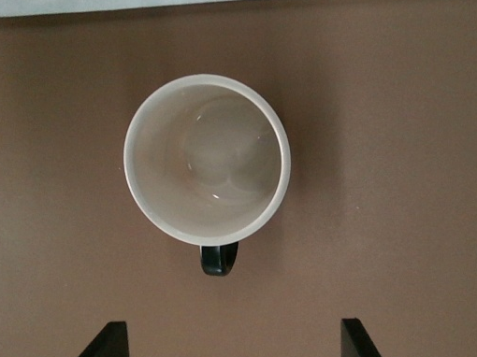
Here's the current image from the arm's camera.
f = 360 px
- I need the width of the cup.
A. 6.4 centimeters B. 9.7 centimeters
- B.
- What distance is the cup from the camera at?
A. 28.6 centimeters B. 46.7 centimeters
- A.
